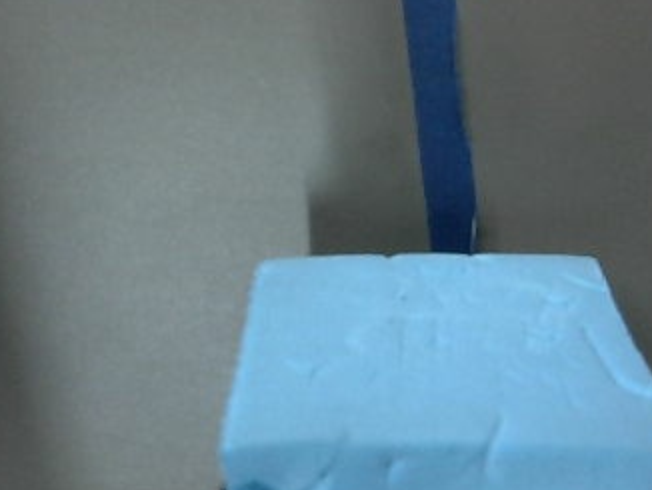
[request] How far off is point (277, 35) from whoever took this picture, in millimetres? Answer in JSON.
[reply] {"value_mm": 176}
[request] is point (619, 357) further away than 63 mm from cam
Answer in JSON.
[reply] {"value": true}
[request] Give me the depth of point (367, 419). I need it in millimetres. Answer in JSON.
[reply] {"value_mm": 122}
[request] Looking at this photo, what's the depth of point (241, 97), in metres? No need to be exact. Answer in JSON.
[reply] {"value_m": 0.18}
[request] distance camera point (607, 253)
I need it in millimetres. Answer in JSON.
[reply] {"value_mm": 184}
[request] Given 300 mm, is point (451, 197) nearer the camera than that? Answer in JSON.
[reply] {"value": true}
